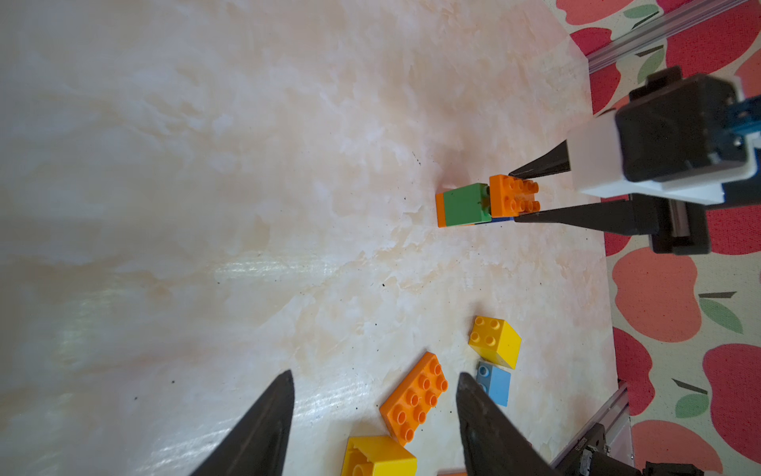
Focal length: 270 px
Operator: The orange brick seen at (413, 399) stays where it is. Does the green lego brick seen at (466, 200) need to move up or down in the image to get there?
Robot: down
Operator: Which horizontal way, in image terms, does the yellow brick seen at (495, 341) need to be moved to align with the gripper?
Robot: left
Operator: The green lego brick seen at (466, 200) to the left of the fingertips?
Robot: No
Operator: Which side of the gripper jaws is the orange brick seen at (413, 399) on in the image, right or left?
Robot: right
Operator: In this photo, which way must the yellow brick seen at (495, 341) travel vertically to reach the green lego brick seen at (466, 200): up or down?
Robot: up
